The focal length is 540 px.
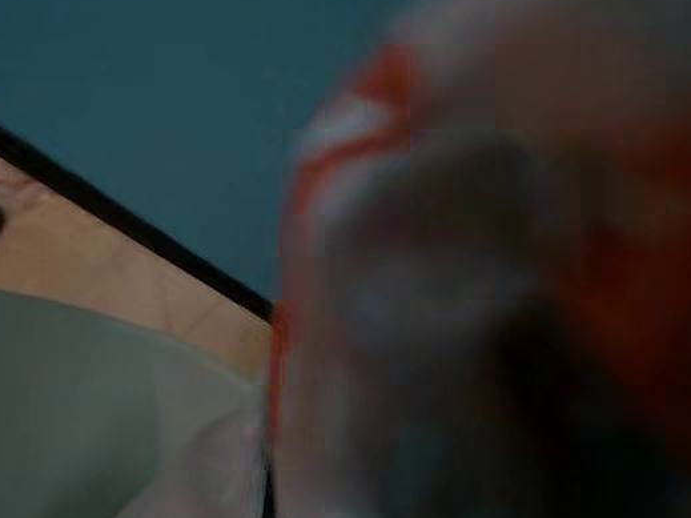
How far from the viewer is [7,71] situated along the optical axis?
1.179 feet

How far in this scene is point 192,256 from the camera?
1.671ft

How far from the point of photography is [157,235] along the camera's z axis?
48.3 centimetres

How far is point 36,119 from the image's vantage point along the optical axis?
0.39 metres

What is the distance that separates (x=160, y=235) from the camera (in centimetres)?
48.4

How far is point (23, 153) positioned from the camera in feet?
1.32

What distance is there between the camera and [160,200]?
0.46 meters

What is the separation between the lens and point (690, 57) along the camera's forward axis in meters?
0.07

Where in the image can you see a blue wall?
(139,79)

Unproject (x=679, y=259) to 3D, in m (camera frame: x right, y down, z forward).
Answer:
(0.042, 0.000, 0.069)

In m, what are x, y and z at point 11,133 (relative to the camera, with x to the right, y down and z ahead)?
(-0.246, -0.092, 0.389)
